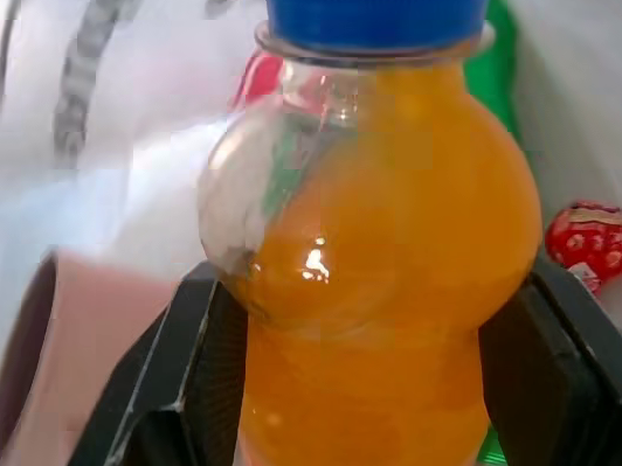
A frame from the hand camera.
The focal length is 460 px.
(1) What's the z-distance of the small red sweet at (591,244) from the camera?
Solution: About 6.0 in from the camera.
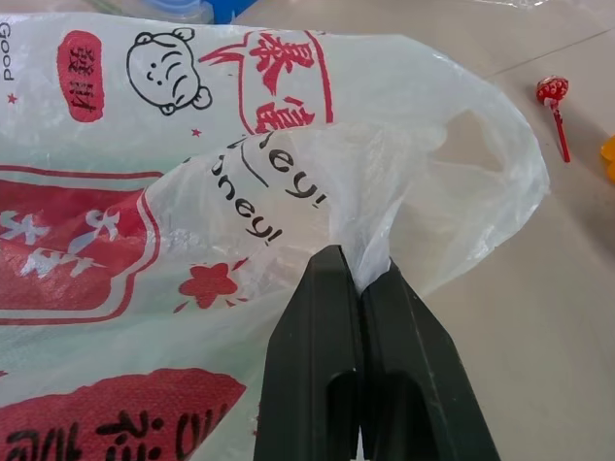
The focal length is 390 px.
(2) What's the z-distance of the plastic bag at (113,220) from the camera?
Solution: About 5.9 in from the camera.
